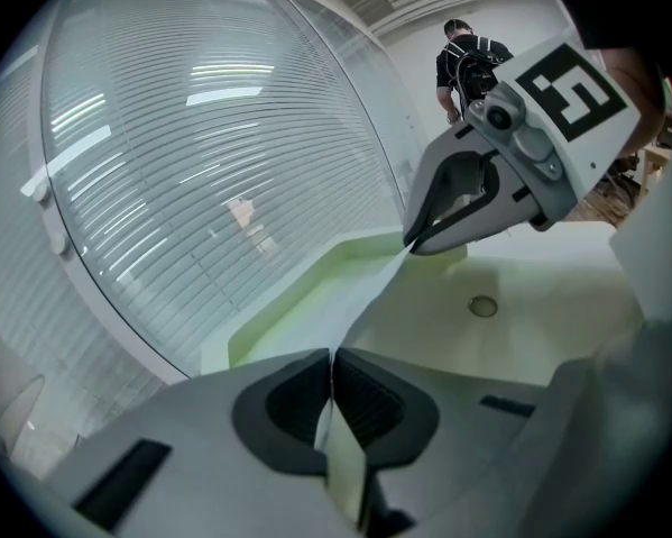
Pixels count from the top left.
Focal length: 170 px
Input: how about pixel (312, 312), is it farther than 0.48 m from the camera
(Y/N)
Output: N
